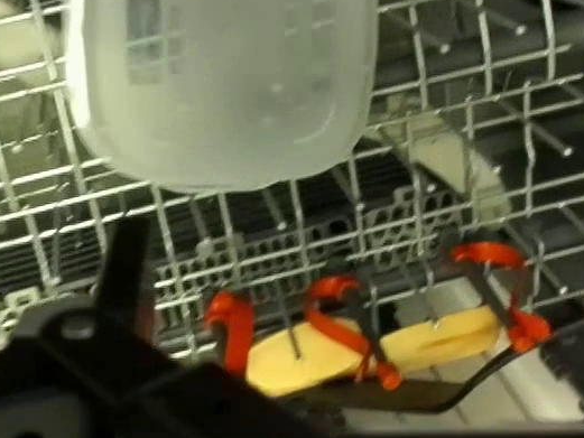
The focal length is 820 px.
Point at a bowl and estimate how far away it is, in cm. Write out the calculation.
Pixel: (223, 31)
Opposite edges: (64, 26), (378, 26)
Apparent size = 378 - 64 = 314 px
Real size ~ 14.7 cm
Distance = focal length * real size / apparent size = 820 * 14.7 / 314 = 38.4 cm
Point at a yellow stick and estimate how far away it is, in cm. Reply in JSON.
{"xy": [441, 338], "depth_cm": 57.2}
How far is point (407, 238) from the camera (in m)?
0.571
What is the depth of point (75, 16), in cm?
37.1
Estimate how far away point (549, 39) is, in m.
0.493
